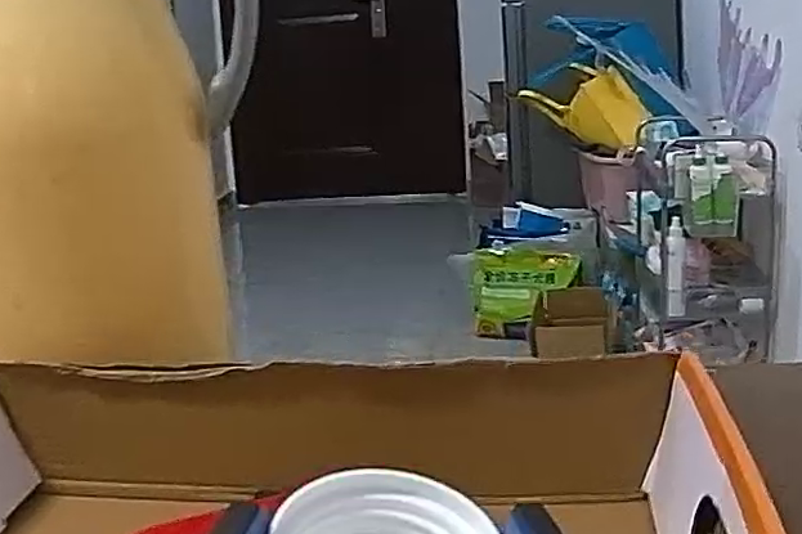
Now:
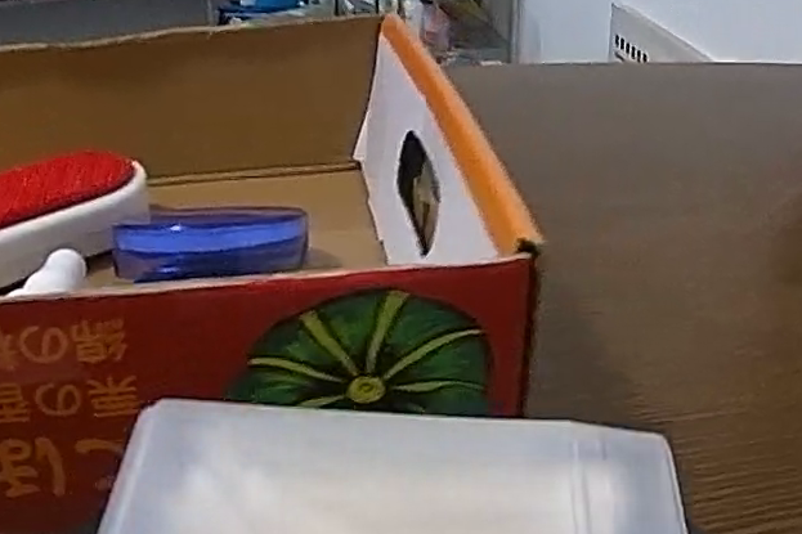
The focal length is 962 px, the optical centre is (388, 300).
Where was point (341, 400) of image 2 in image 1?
out of view
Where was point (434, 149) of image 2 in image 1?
[731, 522]
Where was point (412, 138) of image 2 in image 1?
[708, 503]
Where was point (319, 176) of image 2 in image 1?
[607, 506]
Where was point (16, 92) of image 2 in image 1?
[307, 402]
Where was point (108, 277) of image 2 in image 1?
out of view
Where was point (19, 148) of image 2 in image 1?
[308, 456]
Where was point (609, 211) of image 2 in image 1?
out of view
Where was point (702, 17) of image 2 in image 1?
out of view
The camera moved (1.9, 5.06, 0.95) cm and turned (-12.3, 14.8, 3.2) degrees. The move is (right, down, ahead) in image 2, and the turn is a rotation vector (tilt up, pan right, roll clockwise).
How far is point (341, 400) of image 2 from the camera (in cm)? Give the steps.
Match in image 1: out of view, so can't triangulate
Depth by eye ~ 20.8 cm
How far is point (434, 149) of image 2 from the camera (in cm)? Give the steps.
Match in image 1: (731, 522)
Lens distortion: too large to triangulate
Depth by eye ~ 29.4 cm
